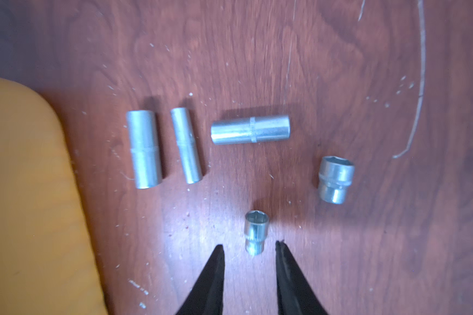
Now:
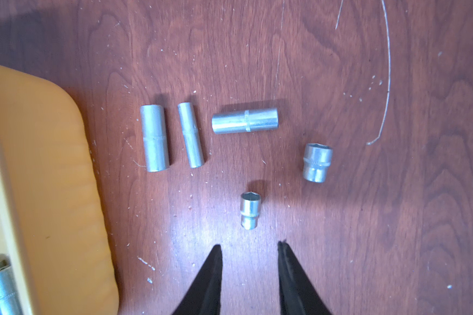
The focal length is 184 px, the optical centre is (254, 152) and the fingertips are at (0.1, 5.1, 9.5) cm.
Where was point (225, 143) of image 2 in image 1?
[227, 154]
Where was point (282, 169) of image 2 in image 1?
[292, 185]
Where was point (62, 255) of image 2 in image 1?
[37, 291]
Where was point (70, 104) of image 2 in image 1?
[46, 109]
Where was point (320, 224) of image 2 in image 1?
[336, 247]
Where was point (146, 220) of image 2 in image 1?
[137, 239]
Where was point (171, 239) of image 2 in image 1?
[166, 261]
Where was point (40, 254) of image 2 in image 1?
[7, 295]
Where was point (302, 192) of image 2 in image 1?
[316, 211]
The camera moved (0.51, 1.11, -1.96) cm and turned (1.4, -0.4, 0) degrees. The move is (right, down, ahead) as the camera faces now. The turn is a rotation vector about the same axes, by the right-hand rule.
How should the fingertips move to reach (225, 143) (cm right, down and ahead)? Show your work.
In image 1: (227, 154)
Lens distortion: small
With the camera's turn undone = (227, 154) rotated by (-1.4, 0.4, 0) degrees = (228, 158)
Shift in y = 158 − 143 = 15 px
Pixels from centre = 158 − 152 = 6 px
Depth = (focal length × move down − pixels from centre × move ahead) ÷ shift = (184 × 1.11 − 6 × (-1.96)) ÷ 15 = (204.24 − (-11.76)) ÷ 15 = 216 ÷ 15 = 14.4 cm
Right of the camera = (x − centre x) × depth ÷ focal length = (225 − 254) × 14.4 ÷ 184 = -2.3 cm
Down from the camera = (y − centre y) × depth ÷ focal length = (143 − 152) × 14.4 ÷ 184 = -0.7 cm
From the fingertips = (right, down, depth) − fingertips = (-2.3, -0.7, 14.4) − (0.1, 5.1, 9.5) = (-2.4, -5.8, 4.9) cm
Between the fingers? no
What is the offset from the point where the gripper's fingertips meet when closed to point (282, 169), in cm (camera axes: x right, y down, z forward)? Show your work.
In image 1: (292, 185)
Lens distortion: small
With the camera's turn undone = (292, 185) rotated by (-1.4, 0.4, 0) degrees = (294, 190)
Shift in y = 190 − 169 = 21 px
Pixels from centre = 190 − 152 = 38 px
Depth = (focal length × move down − pixels from centre × move ahead) ÷ shift = (184 × 1.11 − 38 × (-1.96)) ÷ 21 = (204.24 − (-74.48)) ÷ 21 = 278.72 ÷ 21 = 13.3 cm
Right of the camera = (x − centre x) × depth ÷ focal length = (282 − 254) × 13.3 ÷ 184 = 2.0 cm
Down from the camera = (y − centre y) × depth ÷ focal length = (169 − 152) × 13.3 ÷ 184 = 1.2 cm
From the fingertips = (right, down, depth) − fingertips = (2.0, 1.2, 13.3) − (0.1, 5.1, 9.5) = (1.9, -3.9, 3.8) cm
Between the fingers? no
